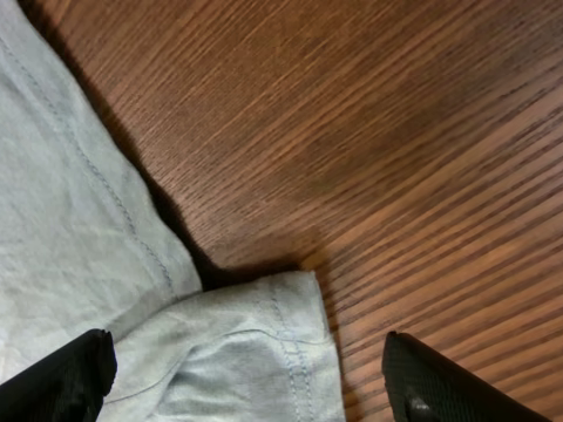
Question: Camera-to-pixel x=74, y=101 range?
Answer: Around 5.2 in

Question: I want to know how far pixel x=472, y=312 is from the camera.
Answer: Around 5.5 in

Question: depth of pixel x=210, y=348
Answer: Around 6.1 in

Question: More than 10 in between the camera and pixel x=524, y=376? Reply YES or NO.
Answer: NO

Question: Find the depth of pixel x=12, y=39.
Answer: Around 5.0 in

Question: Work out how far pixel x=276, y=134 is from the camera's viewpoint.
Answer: Around 5.0 in

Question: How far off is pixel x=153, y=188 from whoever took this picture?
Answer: Around 5.6 in

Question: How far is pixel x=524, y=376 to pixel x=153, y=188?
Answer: Around 6.1 in

